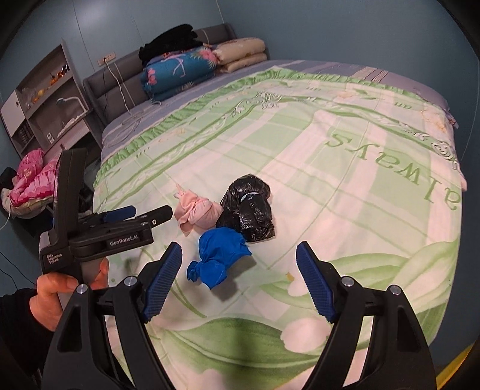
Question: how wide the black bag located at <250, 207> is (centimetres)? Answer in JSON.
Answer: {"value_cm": 6.8}

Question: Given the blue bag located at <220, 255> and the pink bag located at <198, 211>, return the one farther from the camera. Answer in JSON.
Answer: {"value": "pink bag"}

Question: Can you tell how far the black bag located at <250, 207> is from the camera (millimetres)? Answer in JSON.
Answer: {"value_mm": 251}

